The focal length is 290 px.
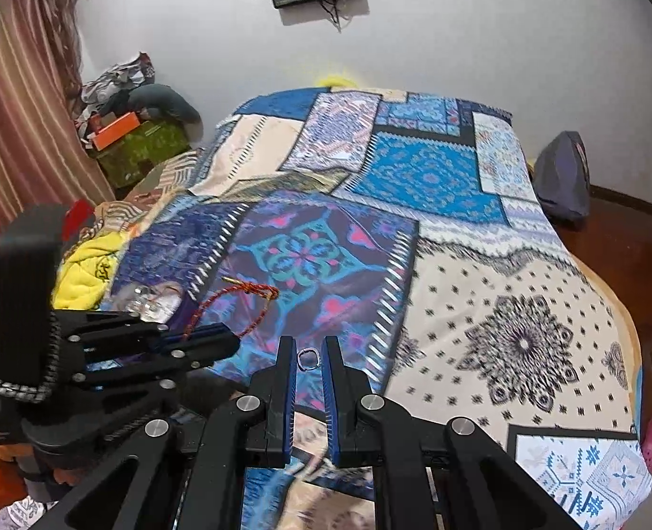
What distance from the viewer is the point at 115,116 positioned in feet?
3.746

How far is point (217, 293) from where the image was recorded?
28.8 centimetres

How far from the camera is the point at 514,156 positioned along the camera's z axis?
49.8 cm

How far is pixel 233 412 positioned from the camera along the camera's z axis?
72 mm

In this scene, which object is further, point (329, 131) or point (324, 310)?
point (329, 131)

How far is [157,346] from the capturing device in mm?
163

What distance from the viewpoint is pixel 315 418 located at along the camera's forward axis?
197 mm

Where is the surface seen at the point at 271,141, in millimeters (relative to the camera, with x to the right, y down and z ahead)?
(-121, -284, 626)

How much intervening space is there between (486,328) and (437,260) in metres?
0.084

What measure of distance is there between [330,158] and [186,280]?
15.51 inches

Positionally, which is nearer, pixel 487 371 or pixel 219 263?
pixel 487 371

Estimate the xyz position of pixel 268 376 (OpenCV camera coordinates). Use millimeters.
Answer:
(-19, 37, 93)

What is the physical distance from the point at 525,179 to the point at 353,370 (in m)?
0.572

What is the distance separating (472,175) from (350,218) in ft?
1.049

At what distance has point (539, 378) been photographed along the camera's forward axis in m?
0.150

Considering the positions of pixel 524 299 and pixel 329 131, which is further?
pixel 329 131

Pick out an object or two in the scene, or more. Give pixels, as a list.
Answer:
- small silver ring (308, 358)
- dark bag (564, 183)

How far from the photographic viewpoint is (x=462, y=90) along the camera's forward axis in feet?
3.524
